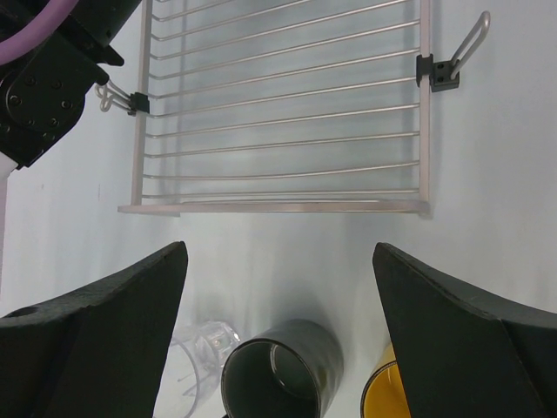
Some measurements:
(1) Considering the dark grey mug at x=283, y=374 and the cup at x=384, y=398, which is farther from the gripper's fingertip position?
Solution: The dark grey mug
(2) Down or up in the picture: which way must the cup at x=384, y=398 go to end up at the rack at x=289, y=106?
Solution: Up
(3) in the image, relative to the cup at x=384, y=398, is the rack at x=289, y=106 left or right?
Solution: Left
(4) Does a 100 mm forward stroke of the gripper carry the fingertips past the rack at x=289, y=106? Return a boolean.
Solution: False
